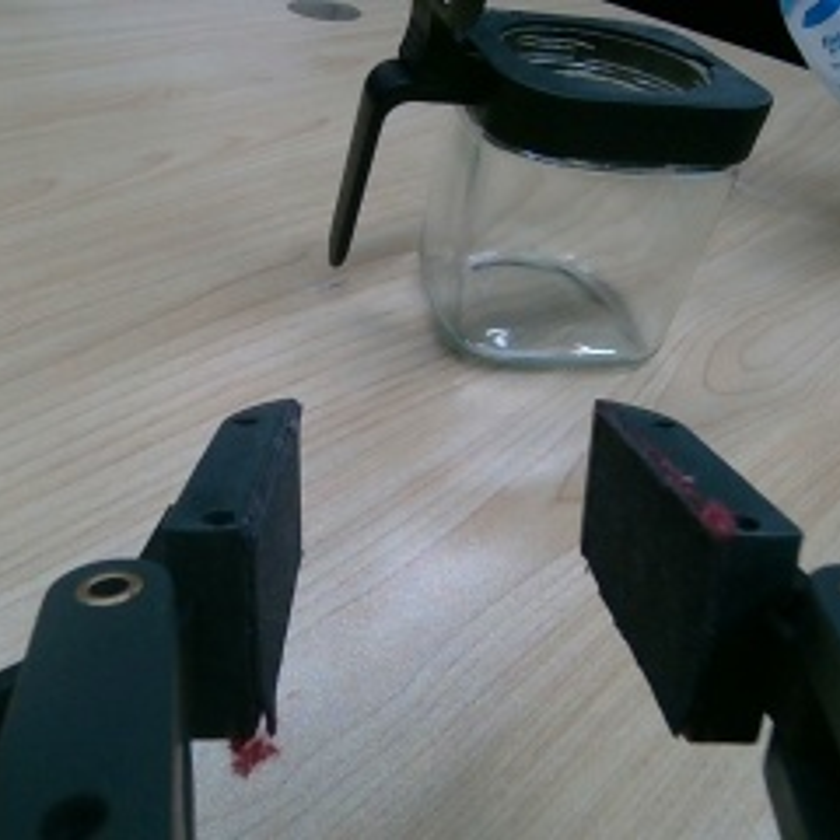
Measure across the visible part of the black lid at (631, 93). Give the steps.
True size ≈ 6.9 cm
Edges: (486, 80), (769, 107)
Apparent size = √((769 - 486)² + (107 - 80)²) = 284 px
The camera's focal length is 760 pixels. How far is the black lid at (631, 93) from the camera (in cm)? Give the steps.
Depth = focal length × true size / apparent size = 760 × 6.9 / 284 = 18.5 cm
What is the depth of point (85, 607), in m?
0.07
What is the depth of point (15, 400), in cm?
19.6
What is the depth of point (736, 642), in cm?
7.4
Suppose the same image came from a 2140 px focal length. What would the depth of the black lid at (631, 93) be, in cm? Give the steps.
Depth = focal length × true size / apparent size = 2140 × 6.9 / 284 = 52.0 cm
